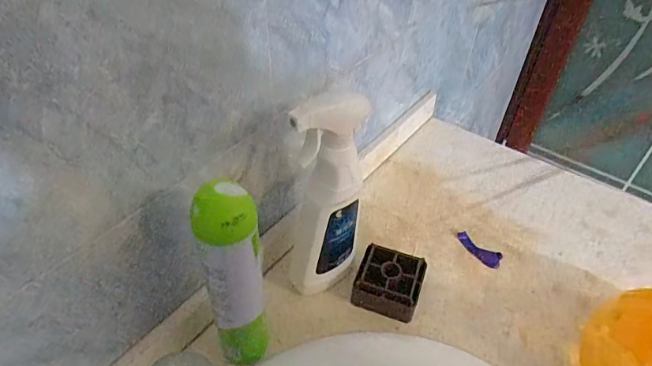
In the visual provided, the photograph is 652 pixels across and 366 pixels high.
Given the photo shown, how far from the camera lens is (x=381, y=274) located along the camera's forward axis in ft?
1.81

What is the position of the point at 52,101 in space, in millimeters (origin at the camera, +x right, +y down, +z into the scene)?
(-171, -51, 280)

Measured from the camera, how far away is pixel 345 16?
0.52 meters

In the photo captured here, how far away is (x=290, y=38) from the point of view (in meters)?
0.45

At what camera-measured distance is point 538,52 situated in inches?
58.45

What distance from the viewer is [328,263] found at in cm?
54.1

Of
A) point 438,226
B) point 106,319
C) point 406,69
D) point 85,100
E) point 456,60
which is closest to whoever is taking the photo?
point 85,100

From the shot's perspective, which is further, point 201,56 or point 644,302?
point 644,302

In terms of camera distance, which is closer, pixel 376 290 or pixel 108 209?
pixel 108 209

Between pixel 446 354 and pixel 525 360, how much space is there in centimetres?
9.2

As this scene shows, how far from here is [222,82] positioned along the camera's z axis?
39.5cm

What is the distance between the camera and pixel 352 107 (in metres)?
0.42

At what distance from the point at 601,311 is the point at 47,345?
0.56 meters

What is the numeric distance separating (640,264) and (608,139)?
1.34 m

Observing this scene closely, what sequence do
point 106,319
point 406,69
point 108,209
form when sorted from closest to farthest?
point 108,209 → point 106,319 → point 406,69

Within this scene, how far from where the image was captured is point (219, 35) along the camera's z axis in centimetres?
37.0

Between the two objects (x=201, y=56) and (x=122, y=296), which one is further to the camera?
(x=122, y=296)

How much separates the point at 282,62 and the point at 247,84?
52mm

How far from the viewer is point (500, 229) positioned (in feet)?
2.20

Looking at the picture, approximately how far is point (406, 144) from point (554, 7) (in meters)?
0.88

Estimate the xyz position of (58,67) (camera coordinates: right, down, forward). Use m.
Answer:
(-0.165, -0.071, 0.275)

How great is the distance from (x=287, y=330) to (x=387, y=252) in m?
0.16

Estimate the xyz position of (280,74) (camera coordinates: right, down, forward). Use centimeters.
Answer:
(-4.7, -11.2, 46.2)
